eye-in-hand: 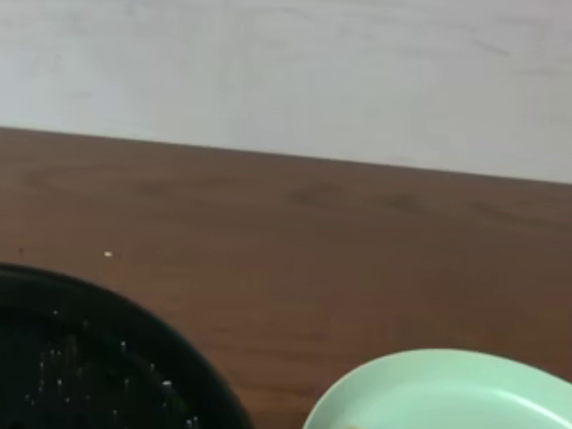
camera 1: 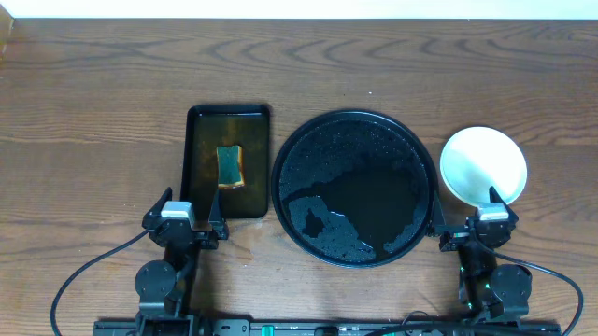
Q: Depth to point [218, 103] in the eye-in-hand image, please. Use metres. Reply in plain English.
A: The z-distance from the camera to point [218, 103] in the eye-in-hand image is 0.607 meters.
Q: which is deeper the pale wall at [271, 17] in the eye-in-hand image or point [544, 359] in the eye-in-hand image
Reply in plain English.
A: Of the pale wall at [271, 17] in the eye-in-hand image and point [544, 359] in the eye-in-hand image, the one with the larger depth is the pale wall at [271, 17] in the eye-in-hand image.
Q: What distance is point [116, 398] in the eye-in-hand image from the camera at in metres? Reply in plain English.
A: Point [116, 398] in the eye-in-hand image has a depth from the camera of 0.315 meters.
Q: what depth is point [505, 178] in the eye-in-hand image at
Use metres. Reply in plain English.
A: The camera is separated from point [505, 178] in the eye-in-hand image by 0.659 meters.
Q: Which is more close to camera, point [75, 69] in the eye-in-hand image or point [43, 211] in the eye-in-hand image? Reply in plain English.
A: Between point [43, 211] in the eye-in-hand image and point [75, 69] in the eye-in-hand image, the nearer to the camera turns out to be point [43, 211] in the eye-in-hand image.
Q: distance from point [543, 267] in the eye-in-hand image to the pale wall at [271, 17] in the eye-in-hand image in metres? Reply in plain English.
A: Straight-line distance, point [543, 267] in the eye-in-hand image to the pale wall at [271, 17] in the eye-in-hand image: 0.327 meters.
